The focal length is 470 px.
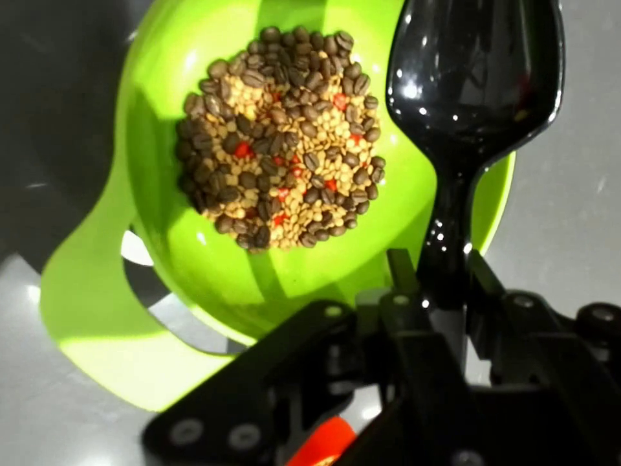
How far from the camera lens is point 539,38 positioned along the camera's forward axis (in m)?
0.138

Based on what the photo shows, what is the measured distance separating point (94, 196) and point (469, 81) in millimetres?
184

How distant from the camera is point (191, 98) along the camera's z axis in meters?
0.235

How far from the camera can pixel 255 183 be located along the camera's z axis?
0.258m

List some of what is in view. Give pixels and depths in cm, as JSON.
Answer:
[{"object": "green bowl", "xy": [402, 213], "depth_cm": 28.8}, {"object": "black spoon", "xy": [470, 97], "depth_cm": 14.6}]

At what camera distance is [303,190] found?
0.893 ft

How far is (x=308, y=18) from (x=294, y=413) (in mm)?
210

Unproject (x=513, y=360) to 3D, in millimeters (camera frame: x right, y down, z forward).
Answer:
(52, 32, 117)

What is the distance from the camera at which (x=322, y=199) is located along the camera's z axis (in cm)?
27.7

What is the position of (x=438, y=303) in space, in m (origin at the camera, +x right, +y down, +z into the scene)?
(0.042, 0.023, 0.153)

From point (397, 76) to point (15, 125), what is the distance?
173mm

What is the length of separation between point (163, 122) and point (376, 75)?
4.84 inches

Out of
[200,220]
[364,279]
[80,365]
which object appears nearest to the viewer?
[80,365]

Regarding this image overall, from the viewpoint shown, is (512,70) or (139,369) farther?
(139,369)

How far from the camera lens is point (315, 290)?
0.273 m

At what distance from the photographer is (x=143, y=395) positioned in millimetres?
185

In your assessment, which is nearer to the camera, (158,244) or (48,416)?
(158,244)

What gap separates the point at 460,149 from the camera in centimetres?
15.1
